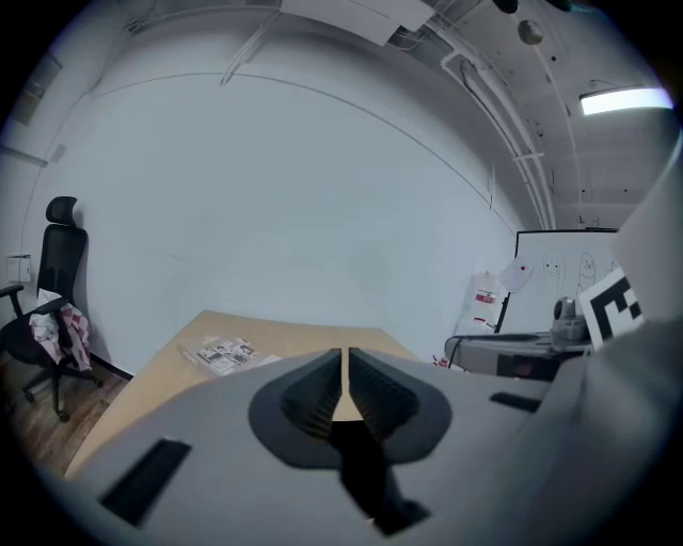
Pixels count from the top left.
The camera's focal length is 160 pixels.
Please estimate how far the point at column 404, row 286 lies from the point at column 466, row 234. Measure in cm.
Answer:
It comes to 88.2 centimetres.
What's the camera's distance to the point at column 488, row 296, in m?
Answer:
Looks like 1.143 metres.
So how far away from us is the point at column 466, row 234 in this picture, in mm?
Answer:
Maybe 1241 millimetres.
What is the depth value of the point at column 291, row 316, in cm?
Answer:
Somewhere near 79.1 centimetres.
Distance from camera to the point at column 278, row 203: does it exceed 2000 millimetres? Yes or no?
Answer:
No
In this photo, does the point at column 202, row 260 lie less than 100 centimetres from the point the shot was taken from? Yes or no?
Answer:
Yes
